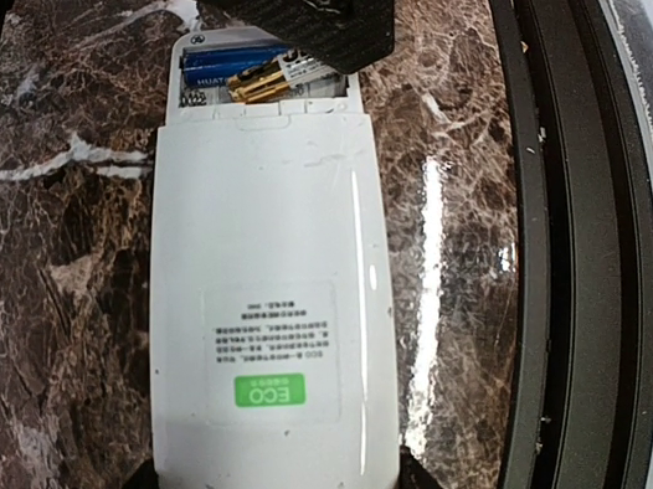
[request] Is the direct distance between the green ECO sticker and the gripper's fingertips at most 2 inches?
[reply] Yep
[request] As seen in the frame, should the blue battery be carried up or down to reach the green ECO sticker?
[reply] Down
[request] gripper close to the blue battery: should it move right or left to back off?
[reply] Right
